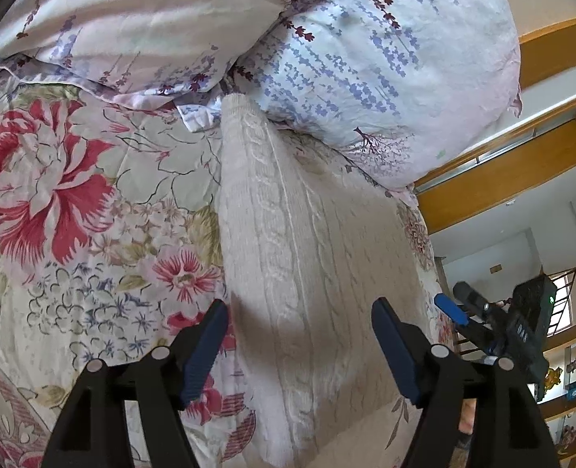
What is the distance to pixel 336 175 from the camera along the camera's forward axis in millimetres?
315

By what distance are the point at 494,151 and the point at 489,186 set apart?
252mm

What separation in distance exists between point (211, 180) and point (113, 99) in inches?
4.08

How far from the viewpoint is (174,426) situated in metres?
0.044

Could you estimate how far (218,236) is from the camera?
159 mm

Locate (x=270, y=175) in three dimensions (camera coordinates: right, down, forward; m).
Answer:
(-0.010, -0.034, 0.140)

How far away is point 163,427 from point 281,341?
0.245ft

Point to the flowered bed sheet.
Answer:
(79, 219)

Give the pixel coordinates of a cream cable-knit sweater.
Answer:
(297, 260)

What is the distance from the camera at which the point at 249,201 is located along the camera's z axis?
0.134 m

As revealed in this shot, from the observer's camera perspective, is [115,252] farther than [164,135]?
No

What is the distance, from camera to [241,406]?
120mm

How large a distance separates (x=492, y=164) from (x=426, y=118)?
1.517 m

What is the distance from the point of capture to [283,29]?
0.173m

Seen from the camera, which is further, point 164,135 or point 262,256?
point 164,135

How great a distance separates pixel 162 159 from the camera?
147 millimetres

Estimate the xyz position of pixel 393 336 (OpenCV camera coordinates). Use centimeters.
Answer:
(4.2, 4.1, 8.8)

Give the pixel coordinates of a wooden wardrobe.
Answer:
(524, 171)

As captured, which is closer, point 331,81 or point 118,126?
point 118,126

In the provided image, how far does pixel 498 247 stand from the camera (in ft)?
10.524
